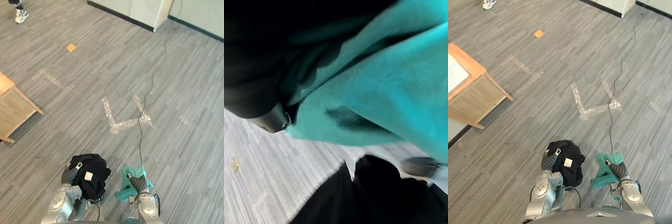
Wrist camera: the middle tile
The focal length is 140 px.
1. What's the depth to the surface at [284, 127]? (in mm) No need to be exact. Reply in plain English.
76 millimetres or so.
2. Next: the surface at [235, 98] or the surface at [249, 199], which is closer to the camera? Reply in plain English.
The surface at [235, 98], I think.
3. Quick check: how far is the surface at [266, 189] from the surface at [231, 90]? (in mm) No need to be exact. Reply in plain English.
I get 1128 millimetres.
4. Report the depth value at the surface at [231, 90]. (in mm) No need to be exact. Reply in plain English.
Roughly 45 millimetres from the viewpoint.
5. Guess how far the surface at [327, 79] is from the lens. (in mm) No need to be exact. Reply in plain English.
It's roughly 61 millimetres from the lens.
